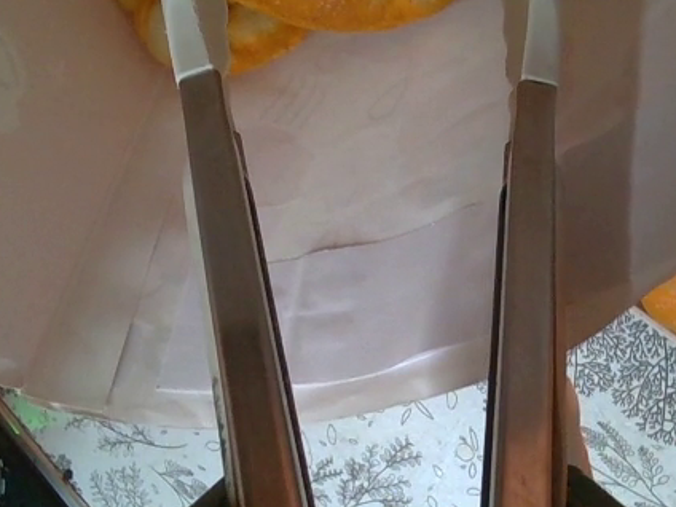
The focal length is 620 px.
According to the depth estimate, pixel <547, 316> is 8.6 cm from the camera.
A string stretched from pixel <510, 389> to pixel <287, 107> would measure 14.5 cm.
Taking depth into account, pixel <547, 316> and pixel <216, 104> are 6.4 cm apart.
